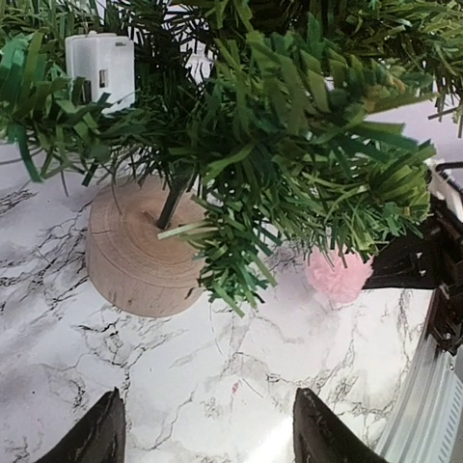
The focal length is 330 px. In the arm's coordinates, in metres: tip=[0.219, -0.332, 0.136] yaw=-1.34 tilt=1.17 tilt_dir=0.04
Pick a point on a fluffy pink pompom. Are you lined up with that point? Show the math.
Fluffy pink pompom: pixel (340, 284)
Spot straight below the gripper: (133, 436)
Offset right in the image ≈ 0.137 m
Offset up in the image ≈ 0.108 m
Image right, in the arm's axes = (cos(yaw), sin(yaw)) = (cos(-1.34), sin(-1.34)) = (0.229, -0.973)
Image up, in the arm's axes = (-sin(yaw), cos(yaw)) = (0.973, 0.229)
Move = offset right · image right + offset up · image up = 0.137 · (0.229, -0.973) + 0.108 · (0.973, 0.229) = (0.136, -0.109) m
Goal = tip + move = (0.219, -0.332) + (0.136, -0.109) = (0.355, -0.441) m
Length of the move = √(0.136² + (-0.109)²) = 0.174 m
Lined up (within 0.02 m)? 0.174 ≥ 0.02, so no
